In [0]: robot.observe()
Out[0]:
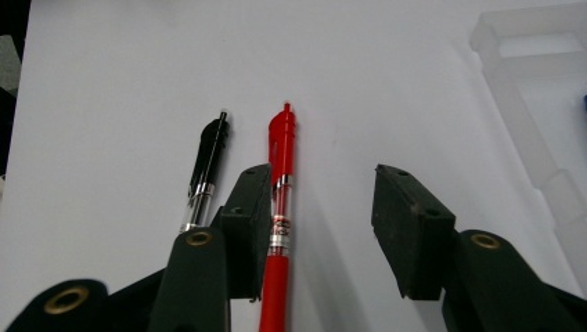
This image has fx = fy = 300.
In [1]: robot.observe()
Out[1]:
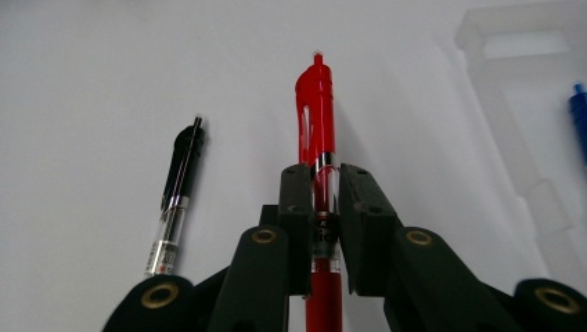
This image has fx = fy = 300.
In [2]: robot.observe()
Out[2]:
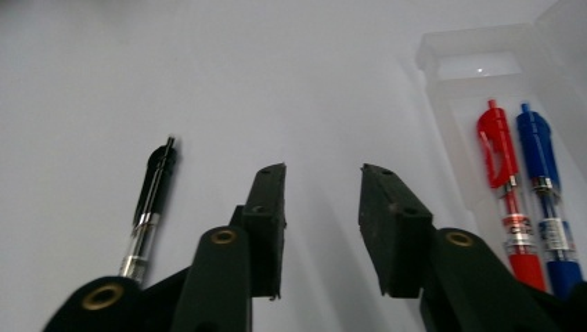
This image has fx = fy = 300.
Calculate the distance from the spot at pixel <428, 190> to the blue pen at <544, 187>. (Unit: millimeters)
56

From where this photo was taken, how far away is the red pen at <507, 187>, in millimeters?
156

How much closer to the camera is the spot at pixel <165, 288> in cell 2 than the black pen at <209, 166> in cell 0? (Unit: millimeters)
107

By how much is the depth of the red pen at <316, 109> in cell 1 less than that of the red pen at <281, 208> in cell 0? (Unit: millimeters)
49

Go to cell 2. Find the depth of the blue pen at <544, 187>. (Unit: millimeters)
154

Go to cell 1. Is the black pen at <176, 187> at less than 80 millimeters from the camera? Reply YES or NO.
NO

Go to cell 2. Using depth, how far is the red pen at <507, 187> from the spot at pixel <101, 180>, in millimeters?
235

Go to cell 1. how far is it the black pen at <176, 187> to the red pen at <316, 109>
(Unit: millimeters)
94

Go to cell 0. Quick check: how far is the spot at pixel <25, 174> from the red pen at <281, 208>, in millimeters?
171

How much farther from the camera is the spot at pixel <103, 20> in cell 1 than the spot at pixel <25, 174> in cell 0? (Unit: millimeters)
50

